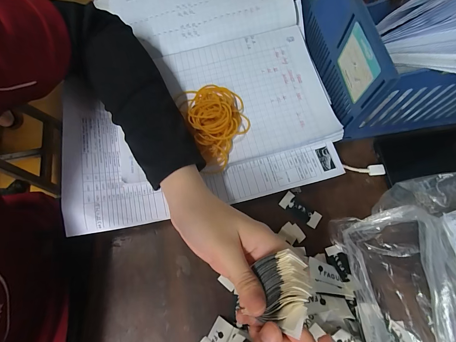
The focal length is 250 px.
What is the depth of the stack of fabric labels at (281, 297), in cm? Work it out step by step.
Edge pixels: (283, 249), (295, 339)
Actual size ≈ 6.5 cm
Apparent size = √((295 - 283)² + (339 - 249)²) = 91 px
Depth = focal length · actual size / apparent size = 250 · 6.5 / 91 = 17.9 cm
